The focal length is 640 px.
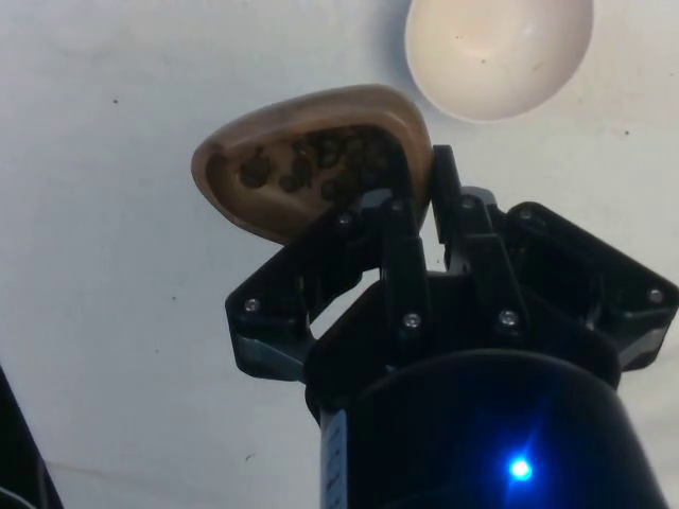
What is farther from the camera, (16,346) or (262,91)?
(16,346)

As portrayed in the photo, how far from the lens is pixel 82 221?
552 mm

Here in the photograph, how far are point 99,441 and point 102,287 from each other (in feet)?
0.68

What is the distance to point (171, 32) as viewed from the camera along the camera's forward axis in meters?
0.47

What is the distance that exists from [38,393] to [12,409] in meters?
0.04

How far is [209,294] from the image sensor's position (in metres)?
0.59

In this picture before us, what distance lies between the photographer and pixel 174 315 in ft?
1.99

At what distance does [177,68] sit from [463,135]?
0.727ft

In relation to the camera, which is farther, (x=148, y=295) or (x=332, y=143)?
(x=148, y=295)

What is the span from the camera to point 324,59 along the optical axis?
0.47 m

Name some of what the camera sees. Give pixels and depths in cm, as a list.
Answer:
- bowl (499, 54): 46.4 cm
- cup (308, 160): 21.1 cm

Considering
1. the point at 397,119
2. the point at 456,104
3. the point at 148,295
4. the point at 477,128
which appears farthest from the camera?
the point at 148,295

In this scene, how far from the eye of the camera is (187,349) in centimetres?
62.9

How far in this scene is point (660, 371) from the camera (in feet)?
2.07

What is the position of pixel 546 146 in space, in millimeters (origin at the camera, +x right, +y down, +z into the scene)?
(161, -94, 508)

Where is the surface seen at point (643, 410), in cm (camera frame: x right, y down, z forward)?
(30.7, 14.7, 66.2)

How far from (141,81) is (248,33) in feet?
0.29

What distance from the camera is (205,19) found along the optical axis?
1.513 ft
